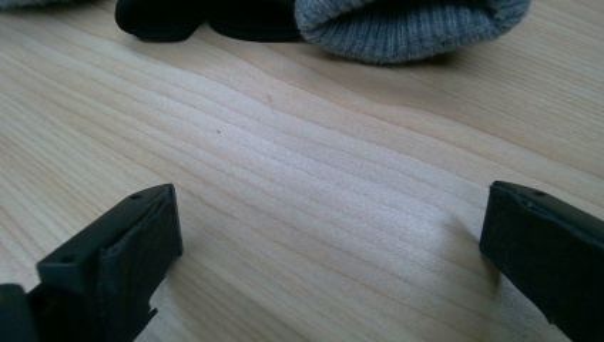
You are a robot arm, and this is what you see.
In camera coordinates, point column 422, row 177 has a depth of 0.109 metres.
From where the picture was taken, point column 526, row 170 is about 0.110 metres away.
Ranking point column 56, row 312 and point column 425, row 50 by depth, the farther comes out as point column 425, row 50.
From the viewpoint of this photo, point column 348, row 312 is 0.089 metres away.
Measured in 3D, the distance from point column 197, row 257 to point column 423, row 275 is 0.070 metres.
